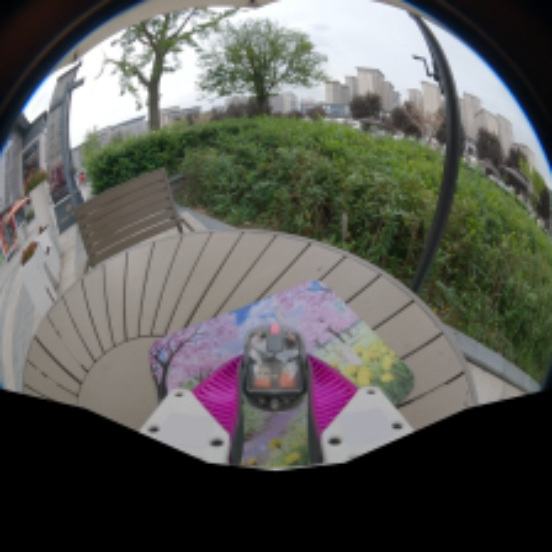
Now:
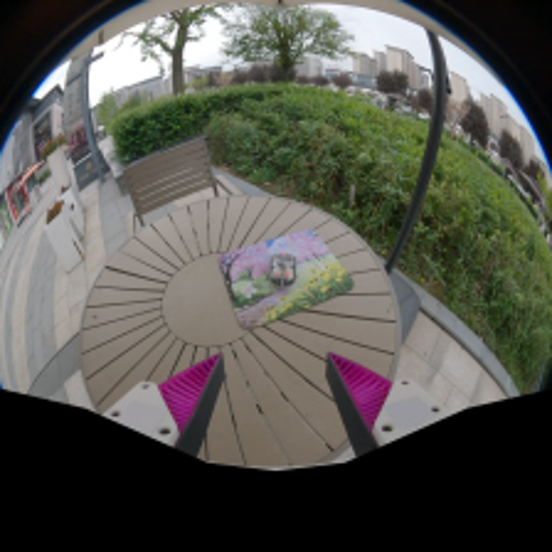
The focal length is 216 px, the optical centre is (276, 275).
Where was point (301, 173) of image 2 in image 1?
[284, 207]
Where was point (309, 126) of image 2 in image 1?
[289, 153]
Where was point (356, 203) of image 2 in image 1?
[350, 234]
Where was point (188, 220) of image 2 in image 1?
[121, 275]
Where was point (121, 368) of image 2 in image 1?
out of view
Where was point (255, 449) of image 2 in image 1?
out of view
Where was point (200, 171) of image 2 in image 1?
[162, 208]
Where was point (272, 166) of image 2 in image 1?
[251, 203]
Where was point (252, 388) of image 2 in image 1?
out of view
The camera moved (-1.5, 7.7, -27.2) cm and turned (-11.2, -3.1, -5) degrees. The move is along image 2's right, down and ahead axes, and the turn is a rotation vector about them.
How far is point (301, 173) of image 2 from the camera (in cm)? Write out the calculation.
In image 1: (284, 207)
Lens distortion: too large to triangulate
Depth ≈ 194.9 cm
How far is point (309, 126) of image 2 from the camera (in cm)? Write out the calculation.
In image 1: (289, 153)
Lens distortion: too large to triangulate
Depth ≈ 173.1 cm
